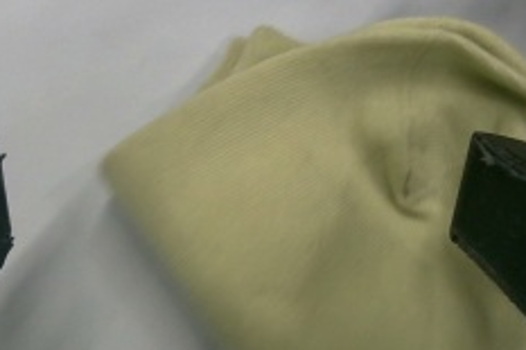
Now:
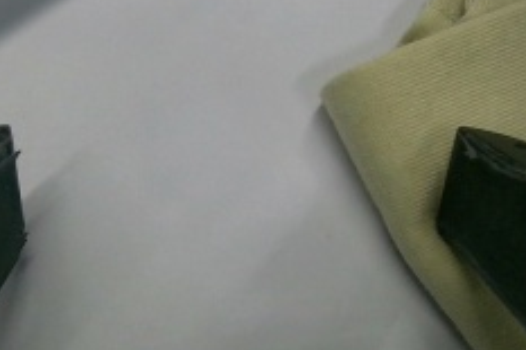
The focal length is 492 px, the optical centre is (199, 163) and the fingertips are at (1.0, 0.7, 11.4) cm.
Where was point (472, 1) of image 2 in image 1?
[245, 58]
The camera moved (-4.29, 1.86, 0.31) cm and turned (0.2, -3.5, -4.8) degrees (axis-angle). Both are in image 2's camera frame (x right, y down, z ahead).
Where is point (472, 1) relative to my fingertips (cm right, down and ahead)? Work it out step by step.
Match in image 1: (245, 58)
Lens distortion: small
Without the rotation = (245, 58) rotated by (-0.2, 3.5, 4.8) degrees = (284, 64)
Parallax in x = 284 − 472 = -188 px
Pixels from centre = 284 − 199 = 85 px
Depth = (focal length × move right − pixels from centre × move ahead) / parallax = (492 × (-4.29) − 85 × 0.31) / (-188) = (-2110.68 − 26.35) / (-188) = -2137.03 / (-188) = 11.4 cm
Right of the camera = (x − centre x) × depth / focal length = (472 − 199) × 11.4 / 492 = 6.3 cm
Down from the camera = (y − centre y) × depth / focal length = (1 − 163) × 11.4 / 492 = -3.8 cm
Offset = (right, down, depth) − fingertips = (6.3, -3.8, 11.4) − (1.0, 0.7, 11.4) = (5.3, -4.5, 0.0) cm
Would the fingertips close on that exact spot? no
